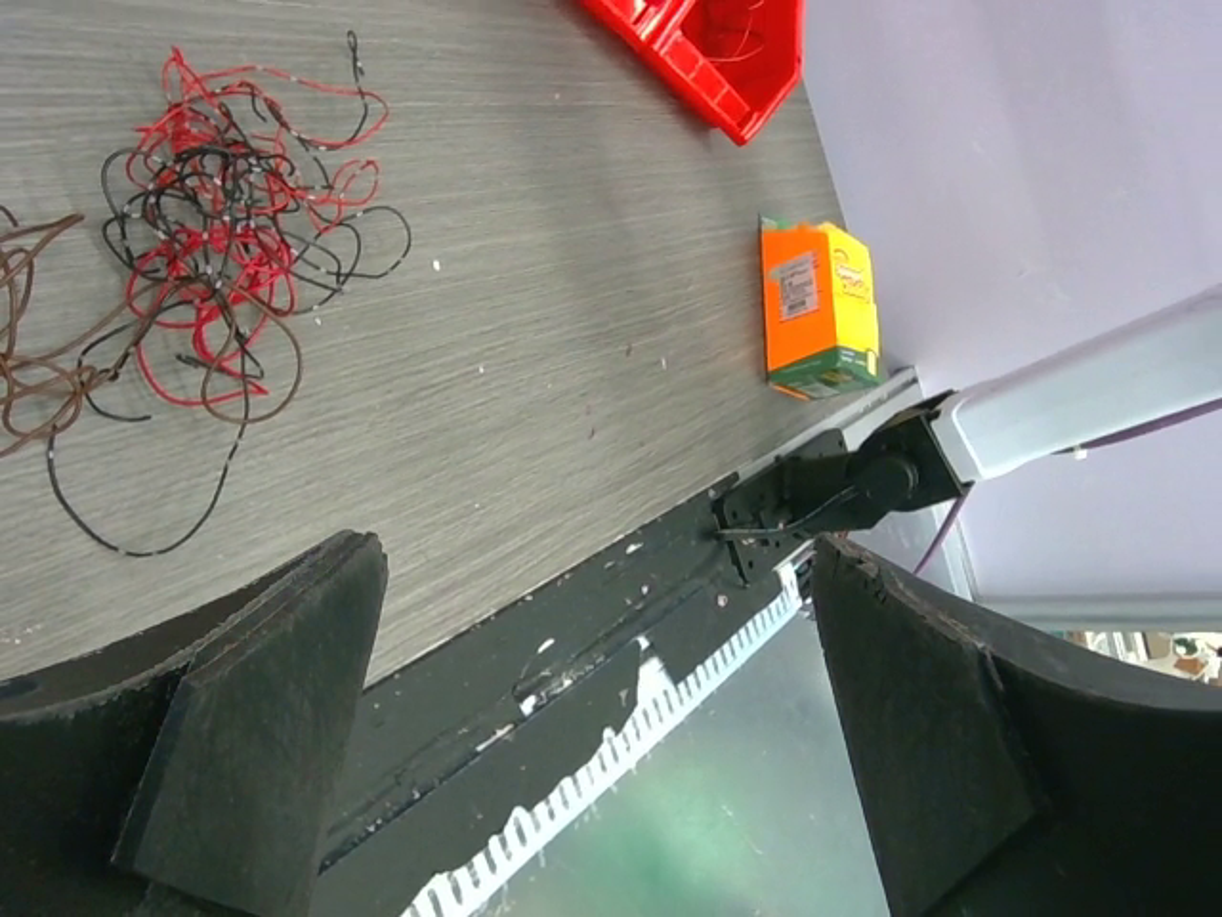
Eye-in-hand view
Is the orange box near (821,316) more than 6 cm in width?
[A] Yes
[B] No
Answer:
A
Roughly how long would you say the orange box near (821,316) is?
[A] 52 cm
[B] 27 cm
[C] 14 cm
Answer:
C
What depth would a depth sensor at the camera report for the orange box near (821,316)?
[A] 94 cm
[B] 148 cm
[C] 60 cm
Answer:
C
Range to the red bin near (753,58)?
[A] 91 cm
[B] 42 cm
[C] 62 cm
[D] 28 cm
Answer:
C
